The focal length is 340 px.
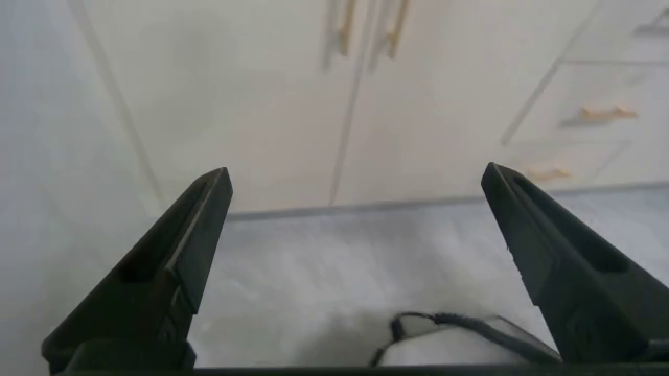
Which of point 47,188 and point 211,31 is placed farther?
point 211,31

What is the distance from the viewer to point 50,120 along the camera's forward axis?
402 mm

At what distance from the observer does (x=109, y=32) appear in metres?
0.448

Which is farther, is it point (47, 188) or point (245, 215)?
point (245, 215)

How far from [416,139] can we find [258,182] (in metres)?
0.360

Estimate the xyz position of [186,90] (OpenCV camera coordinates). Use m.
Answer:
(-0.233, -0.163, 0.538)

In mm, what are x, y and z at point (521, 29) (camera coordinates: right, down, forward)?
(324, -284, 586)

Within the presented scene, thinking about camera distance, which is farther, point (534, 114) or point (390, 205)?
point (390, 205)

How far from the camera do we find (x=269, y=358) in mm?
768

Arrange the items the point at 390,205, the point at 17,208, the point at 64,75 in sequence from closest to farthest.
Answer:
the point at 17,208 → the point at 64,75 → the point at 390,205

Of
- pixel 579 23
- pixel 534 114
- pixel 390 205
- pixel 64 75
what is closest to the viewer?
pixel 64 75

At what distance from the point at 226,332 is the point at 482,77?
2.543 feet

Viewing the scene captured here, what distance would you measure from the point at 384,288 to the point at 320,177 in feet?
1.175

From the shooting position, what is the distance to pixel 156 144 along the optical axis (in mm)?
608

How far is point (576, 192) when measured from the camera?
1.263m

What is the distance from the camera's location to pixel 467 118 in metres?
0.739

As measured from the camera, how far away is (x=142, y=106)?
54.3 cm

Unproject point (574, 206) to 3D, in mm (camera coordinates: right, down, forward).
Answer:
(866, 47, 1222)

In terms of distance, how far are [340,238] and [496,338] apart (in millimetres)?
475

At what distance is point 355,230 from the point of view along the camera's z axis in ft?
3.284

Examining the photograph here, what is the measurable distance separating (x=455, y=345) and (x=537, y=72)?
1.811 ft

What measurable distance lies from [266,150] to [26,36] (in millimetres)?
379

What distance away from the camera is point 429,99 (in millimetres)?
670
